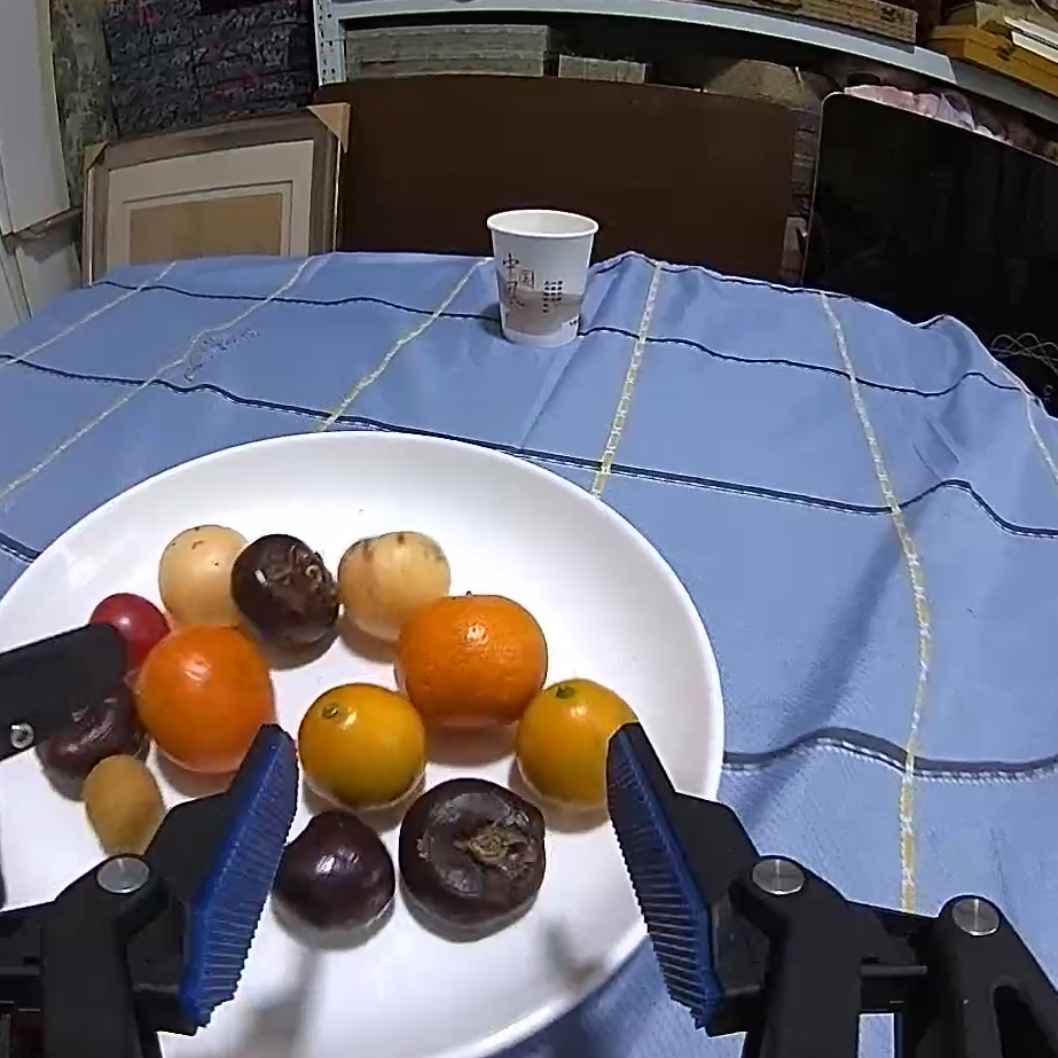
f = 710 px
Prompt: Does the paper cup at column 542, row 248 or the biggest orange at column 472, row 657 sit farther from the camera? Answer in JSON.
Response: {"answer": "paper cup"}

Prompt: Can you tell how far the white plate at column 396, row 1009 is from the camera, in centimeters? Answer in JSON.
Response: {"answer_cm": 15.4}

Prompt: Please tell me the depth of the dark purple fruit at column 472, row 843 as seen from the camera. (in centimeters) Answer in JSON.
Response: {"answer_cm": 17.4}

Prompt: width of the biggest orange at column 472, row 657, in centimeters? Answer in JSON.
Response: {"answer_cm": 4.4}

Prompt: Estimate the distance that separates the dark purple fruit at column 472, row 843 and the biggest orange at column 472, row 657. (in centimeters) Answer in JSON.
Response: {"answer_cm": 5.3}

